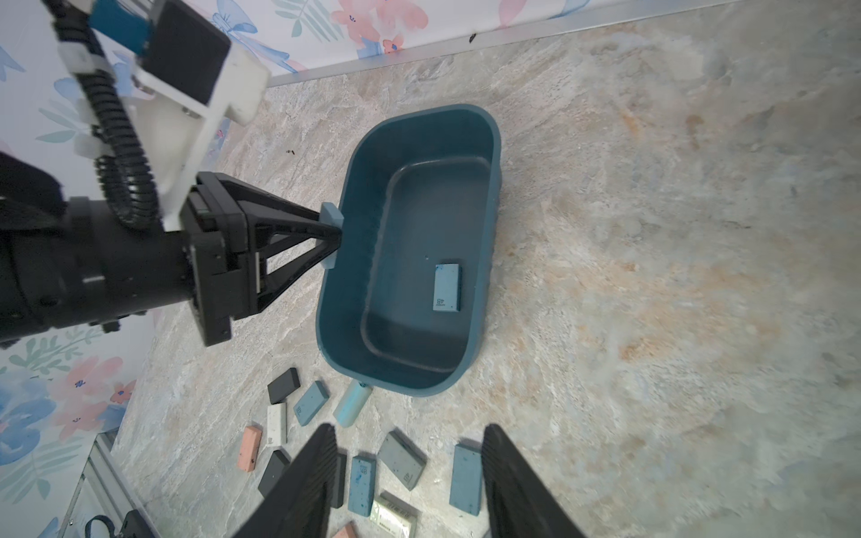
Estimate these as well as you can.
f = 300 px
* **Camera frame vertical offset sign from the tool axis for the grey eraser located at column 396, row 454:** down
* **L/R of the light blue eraser located at column 315, row 396 w.r.t. gripper:** left
* **end effector tip to the white eraser located at column 276, row 413 distance (centimetres):** 34.3
